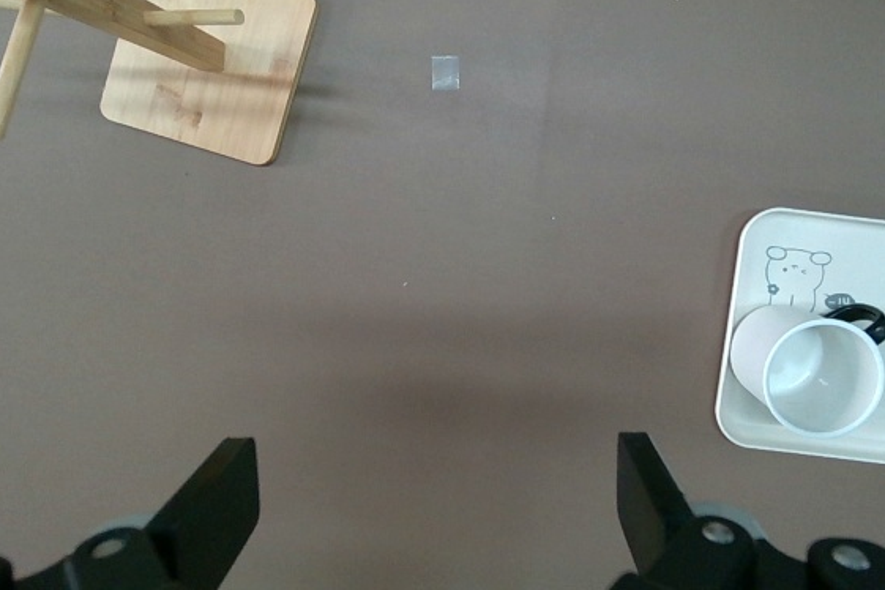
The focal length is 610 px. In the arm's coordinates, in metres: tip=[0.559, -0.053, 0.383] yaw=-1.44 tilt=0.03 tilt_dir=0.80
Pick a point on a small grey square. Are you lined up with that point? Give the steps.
Small grey square: at (445, 65)
Where the gripper would land: (477, 260)
Offset right in the picture ≈ -0.025 m
Offset up in the picture ≈ 0.174 m
Picture right, in the arm's axes = (cos(yaw), sin(yaw)) = (cos(-1.44), sin(-1.44)) = (0.130, -0.991)
Picture up, in the arm's axes = (-sin(yaw), cos(yaw)) = (0.991, 0.130)
Move = offset right × picture right + offset up × picture up = -0.025 × (0.130, -0.991) + 0.174 × (0.991, 0.130) = (0.169, 0.047) m
Target = tip + move = (0.559, -0.053) + (0.169, 0.047) = (0.728, -0.006) m
Length of the move = √(0.169² + 0.047²) = 0.175 m
Lined up (within 0.02 m)? 0.175 ≥ 0.02, so no
